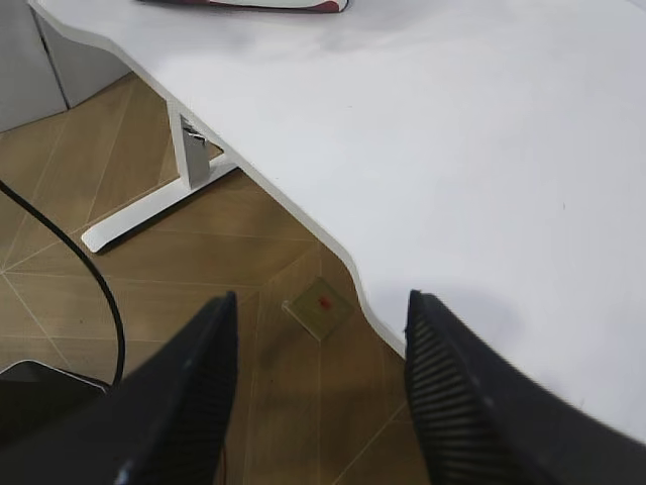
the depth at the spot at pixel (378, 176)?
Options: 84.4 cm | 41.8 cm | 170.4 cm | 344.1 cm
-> 41.8 cm
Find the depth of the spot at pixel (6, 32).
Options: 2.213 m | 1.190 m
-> 1.190 m
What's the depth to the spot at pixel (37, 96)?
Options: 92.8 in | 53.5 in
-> 53.5 in
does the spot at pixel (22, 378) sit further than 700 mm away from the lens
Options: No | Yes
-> Yes
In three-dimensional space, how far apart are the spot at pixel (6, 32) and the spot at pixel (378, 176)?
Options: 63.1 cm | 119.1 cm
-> 119.1 cm
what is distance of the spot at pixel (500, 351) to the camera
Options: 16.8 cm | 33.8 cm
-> 33.8 cm
